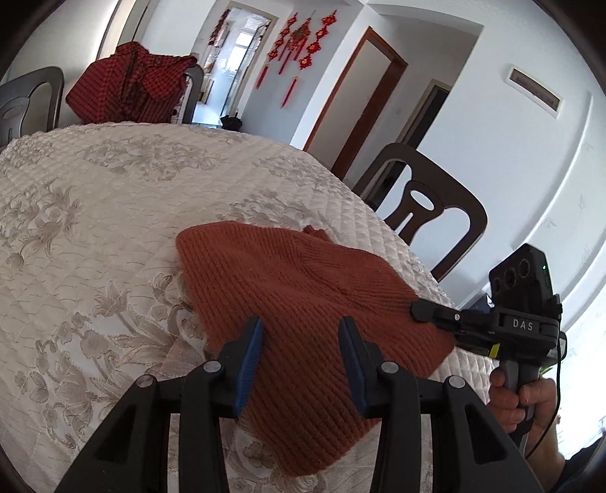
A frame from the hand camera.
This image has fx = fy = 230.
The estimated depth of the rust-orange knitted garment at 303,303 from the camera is 16.2 cm.
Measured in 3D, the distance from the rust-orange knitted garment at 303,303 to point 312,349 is 3.5 cm.
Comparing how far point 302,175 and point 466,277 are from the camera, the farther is point 466,277.
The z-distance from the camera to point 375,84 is 223.9 cm.
